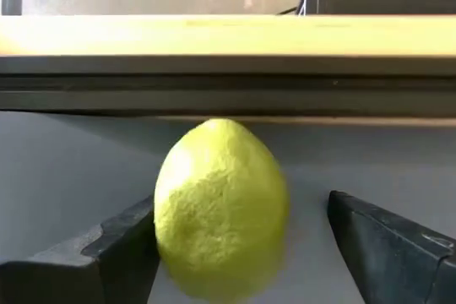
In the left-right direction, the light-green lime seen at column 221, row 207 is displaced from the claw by 1.1 cm left.
